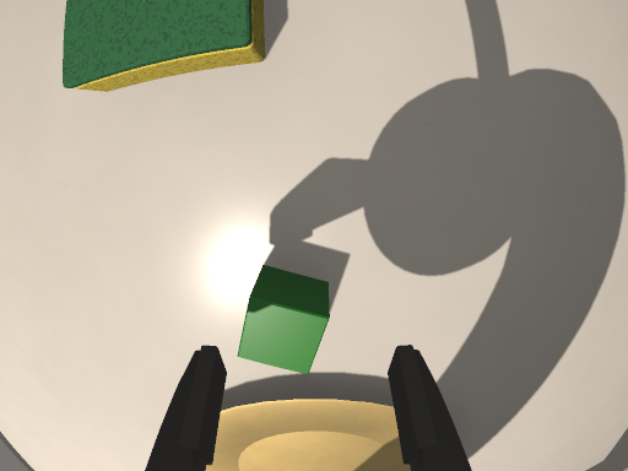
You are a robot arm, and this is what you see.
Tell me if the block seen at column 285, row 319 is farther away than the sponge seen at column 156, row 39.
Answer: yes
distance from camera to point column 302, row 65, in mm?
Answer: 131 mm
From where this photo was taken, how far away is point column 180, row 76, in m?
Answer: 0.133 m
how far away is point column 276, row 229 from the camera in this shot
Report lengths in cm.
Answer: 15.6 cm
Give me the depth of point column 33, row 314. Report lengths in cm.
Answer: 18.4 cm
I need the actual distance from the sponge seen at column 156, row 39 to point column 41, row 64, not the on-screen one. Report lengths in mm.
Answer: 116 mm
